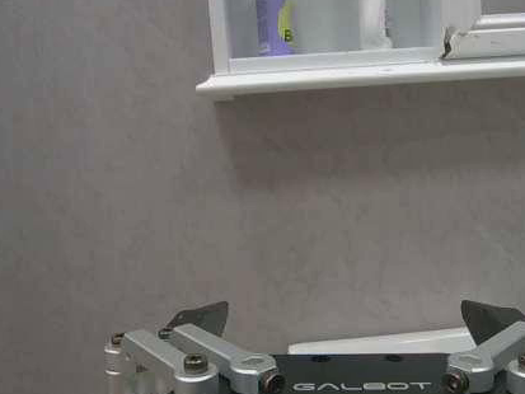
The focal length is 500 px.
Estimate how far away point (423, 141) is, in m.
0.712
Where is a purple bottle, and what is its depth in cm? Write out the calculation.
Location: (273, 14)
Endpoints: (257, 9), (290, 6)
Span in pixels = sqrt((290 - 257)^2 + (9 - 6)^2) = 33 px
Real span: about 4.1 cm
Depth = focal length * real span / span in pixels = 500 * 4.1 / 33 = 62.1 cm
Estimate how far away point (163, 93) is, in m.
0.685
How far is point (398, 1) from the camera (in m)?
0.685
